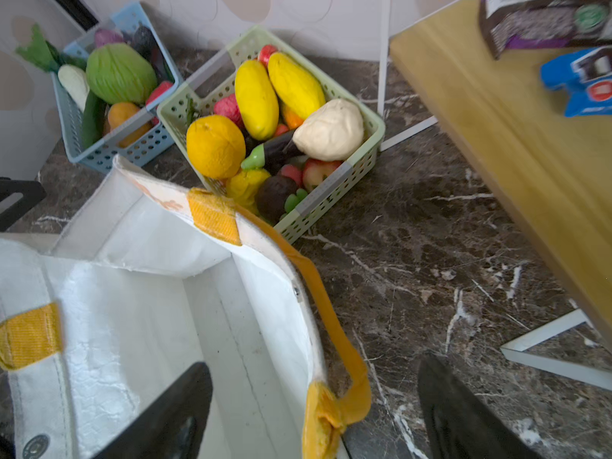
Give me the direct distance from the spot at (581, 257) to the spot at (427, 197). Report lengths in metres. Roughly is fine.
My estimate is 0.21 m.
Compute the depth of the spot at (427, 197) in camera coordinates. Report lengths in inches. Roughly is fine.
Looks like 14 in.
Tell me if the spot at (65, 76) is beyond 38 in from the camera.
no
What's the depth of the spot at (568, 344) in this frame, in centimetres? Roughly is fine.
26 cm or so.
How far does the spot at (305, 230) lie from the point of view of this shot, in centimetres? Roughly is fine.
It's roughly 36 cm from the lens.
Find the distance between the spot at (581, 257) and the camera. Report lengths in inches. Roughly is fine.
The spot at (581, 257) sits about 6 in away.
